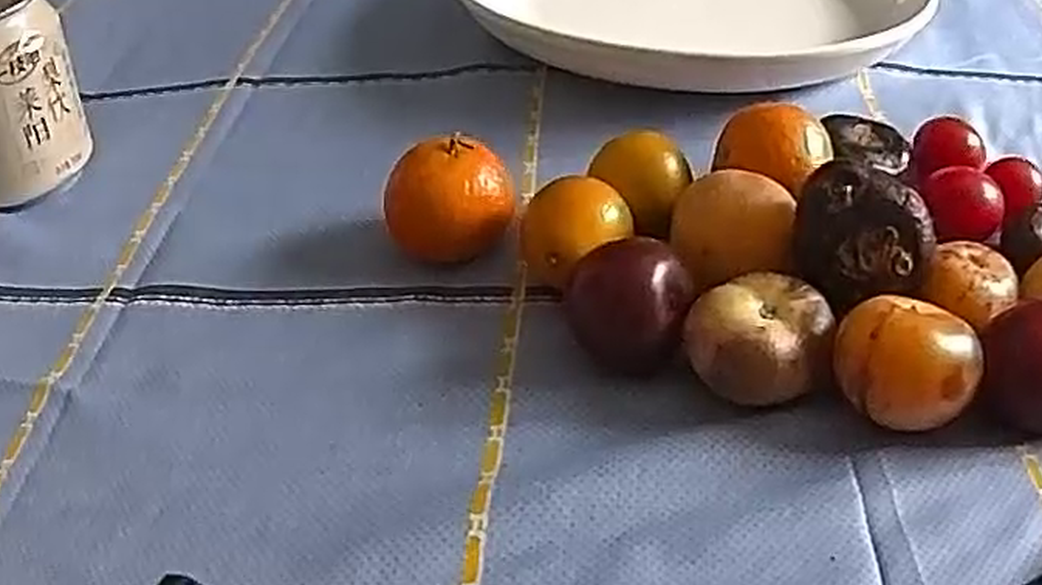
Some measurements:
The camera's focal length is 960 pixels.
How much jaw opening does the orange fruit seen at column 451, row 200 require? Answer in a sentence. The true width of the orange fruit seen at column 451, row 200 is 0.05 m.
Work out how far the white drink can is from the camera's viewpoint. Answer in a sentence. The camera is separated from the white drink can by 0.33 m.
